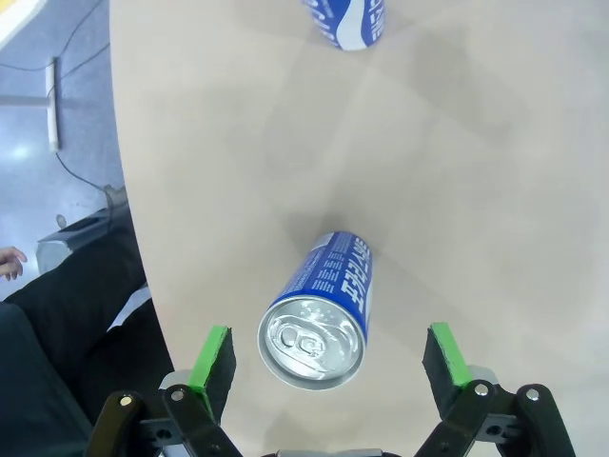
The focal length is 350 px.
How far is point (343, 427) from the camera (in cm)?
31.5
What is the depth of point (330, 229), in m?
0.273
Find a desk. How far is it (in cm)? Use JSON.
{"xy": [457, 171], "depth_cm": 24.1}
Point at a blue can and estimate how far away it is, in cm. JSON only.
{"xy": [319, 315], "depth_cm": 15.3}
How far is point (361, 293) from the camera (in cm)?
17.8
